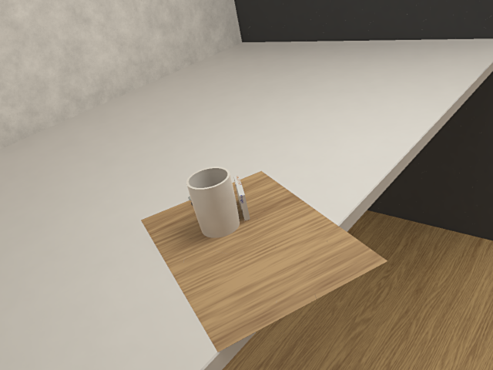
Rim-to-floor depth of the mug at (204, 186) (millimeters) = 87
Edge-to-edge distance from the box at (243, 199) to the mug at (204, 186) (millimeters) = 7
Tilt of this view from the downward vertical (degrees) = 61
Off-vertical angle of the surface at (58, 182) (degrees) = 90
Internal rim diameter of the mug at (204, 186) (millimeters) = 63
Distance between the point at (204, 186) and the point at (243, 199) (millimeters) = 69
